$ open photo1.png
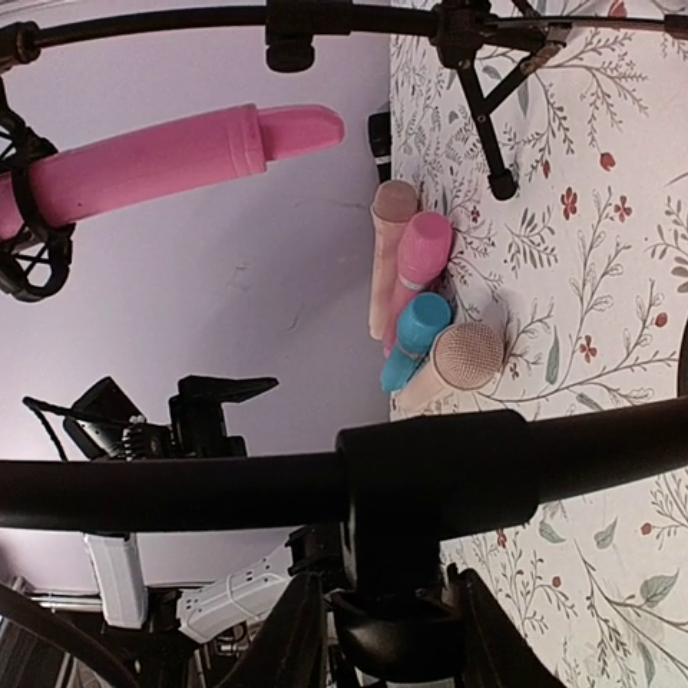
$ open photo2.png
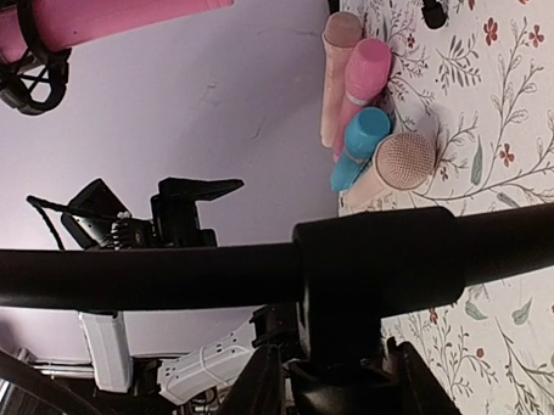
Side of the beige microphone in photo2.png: right.
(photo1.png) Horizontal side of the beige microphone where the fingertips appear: left
